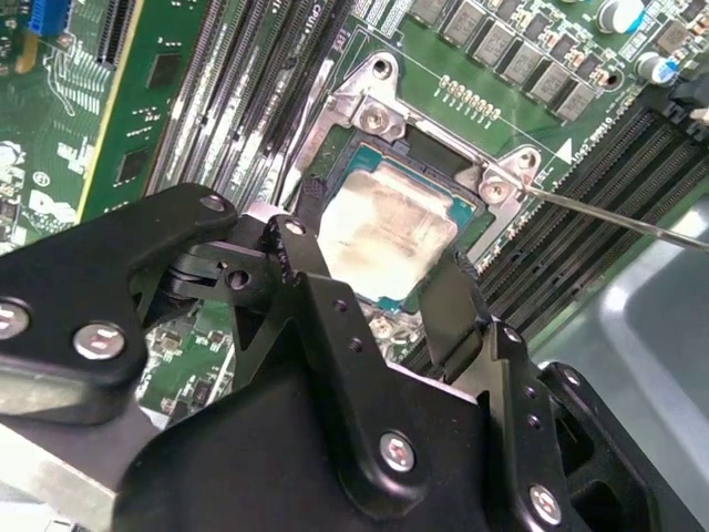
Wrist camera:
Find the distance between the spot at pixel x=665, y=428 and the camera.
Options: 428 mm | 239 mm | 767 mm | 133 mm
133 mm
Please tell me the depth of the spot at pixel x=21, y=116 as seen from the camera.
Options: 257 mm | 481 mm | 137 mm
137 mm
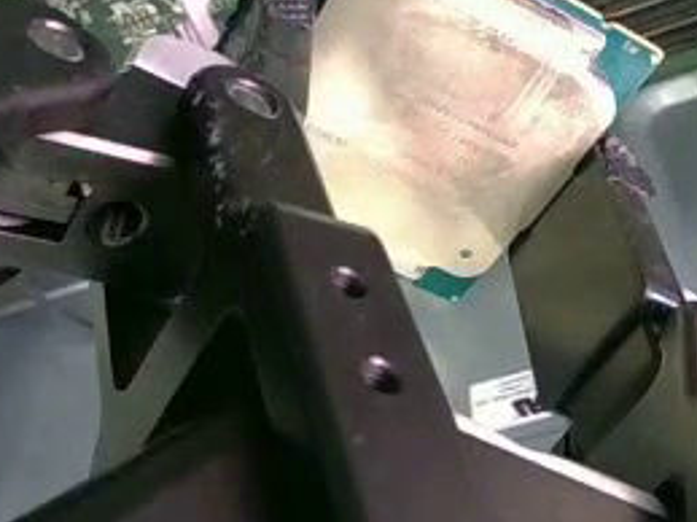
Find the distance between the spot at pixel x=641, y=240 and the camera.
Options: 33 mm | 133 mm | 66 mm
133 mm
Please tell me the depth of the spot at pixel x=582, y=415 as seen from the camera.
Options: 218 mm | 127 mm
127 mm
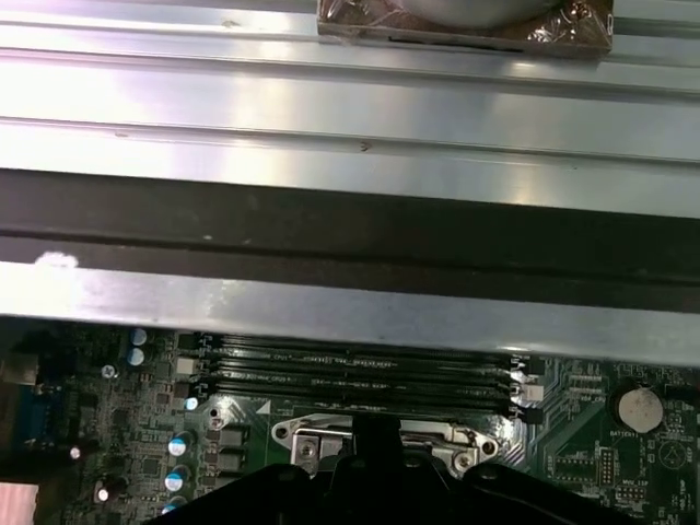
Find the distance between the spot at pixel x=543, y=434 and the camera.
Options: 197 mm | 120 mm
197 mm
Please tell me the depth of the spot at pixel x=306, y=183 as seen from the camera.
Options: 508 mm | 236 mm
236 mm
